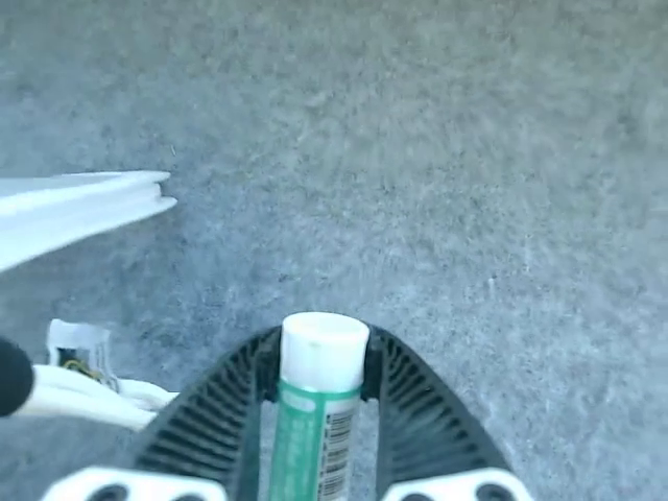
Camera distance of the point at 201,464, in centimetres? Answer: 8.0 cm or so.
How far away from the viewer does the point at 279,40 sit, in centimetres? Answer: Estimated at 28.1 cm.
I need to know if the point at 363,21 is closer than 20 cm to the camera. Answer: no
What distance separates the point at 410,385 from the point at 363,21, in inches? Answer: Estimated: 9.6 in.
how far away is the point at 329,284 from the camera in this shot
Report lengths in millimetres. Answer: Somewhere near 229 mm.
